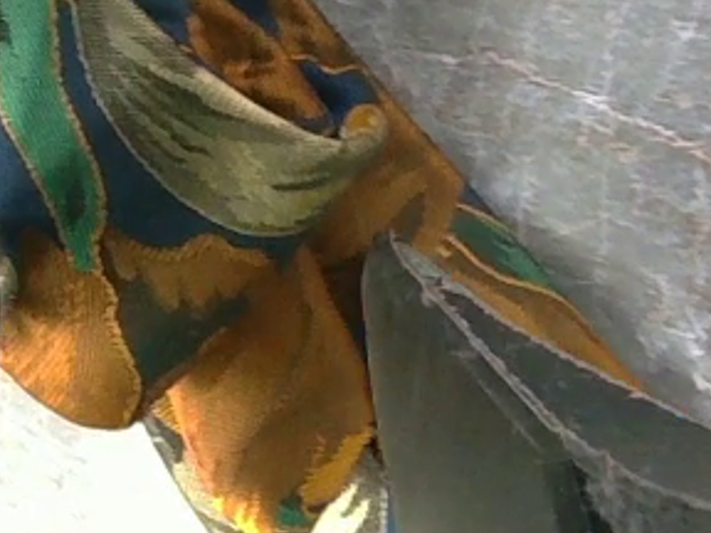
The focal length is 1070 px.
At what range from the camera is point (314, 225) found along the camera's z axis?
14.6 centimetres

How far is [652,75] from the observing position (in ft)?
0.519

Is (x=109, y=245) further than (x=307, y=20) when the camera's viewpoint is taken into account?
No

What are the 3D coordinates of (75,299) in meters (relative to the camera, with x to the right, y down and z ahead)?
(-0.037, 0.005, 0.139)

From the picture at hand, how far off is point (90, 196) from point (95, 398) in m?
0.030

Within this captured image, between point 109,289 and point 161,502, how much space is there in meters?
0.079

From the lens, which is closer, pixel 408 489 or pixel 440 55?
pixel 408 489

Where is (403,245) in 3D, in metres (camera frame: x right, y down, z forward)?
(0.006, -0.003, 0.144)

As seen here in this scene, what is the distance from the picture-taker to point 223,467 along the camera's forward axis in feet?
0.531

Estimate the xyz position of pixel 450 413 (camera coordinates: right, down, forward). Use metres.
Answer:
(0.008, 0.014, 0.106)

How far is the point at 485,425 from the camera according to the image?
95 millimetres

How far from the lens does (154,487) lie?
0.204m

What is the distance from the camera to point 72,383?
0.144 m

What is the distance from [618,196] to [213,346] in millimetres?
63

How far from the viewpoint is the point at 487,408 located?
0.095 metres

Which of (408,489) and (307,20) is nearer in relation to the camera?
(408,489)

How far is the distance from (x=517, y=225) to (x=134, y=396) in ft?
0.212

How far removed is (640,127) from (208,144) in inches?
2.61

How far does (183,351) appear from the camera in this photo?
0.145 m

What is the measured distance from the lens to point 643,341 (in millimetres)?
167

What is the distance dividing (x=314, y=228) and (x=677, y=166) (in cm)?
5.3
